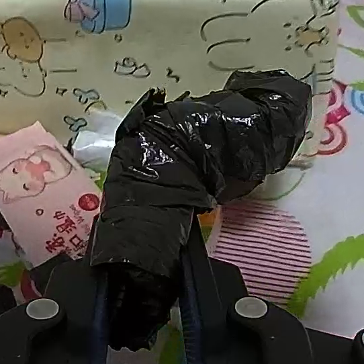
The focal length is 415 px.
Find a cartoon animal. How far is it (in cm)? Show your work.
Position in the image: (39, 188)
Edges: (2, 214), (82, 168)
Apparent size = sqrt((82 - 2)^2 + (214 - 168)^2) = 92 px
Actual size ≈ 3.8 cm
Depth = focal length * actual size / apparent size = 415 * 3.8 / 92 = 17.1 cm
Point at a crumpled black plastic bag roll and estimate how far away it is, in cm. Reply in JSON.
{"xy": [199, 147], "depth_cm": 11.3}
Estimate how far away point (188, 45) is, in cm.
16.2
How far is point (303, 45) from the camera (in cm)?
15.2
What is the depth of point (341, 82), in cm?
24.9
